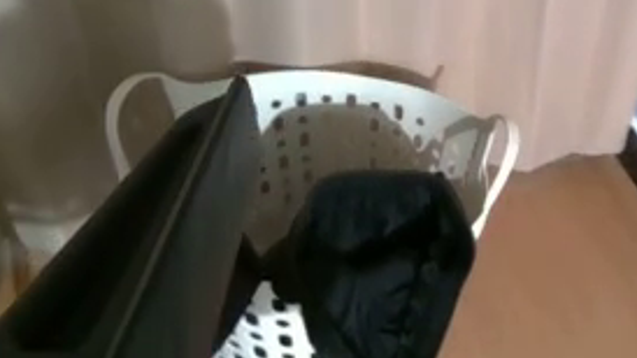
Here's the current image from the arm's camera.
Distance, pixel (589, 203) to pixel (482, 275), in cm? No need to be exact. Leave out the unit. 26
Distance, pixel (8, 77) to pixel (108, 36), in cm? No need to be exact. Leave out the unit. 13
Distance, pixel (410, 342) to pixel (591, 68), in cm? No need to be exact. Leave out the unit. 68
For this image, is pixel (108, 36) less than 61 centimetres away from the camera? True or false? False.
